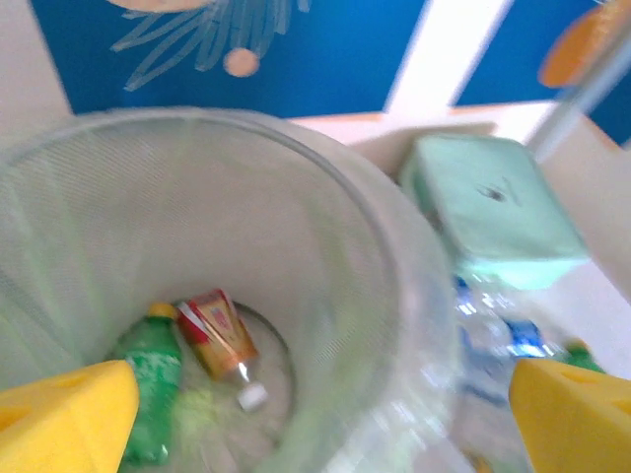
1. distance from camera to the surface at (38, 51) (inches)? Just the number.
14.4
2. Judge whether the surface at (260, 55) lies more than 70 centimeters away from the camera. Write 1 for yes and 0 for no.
0
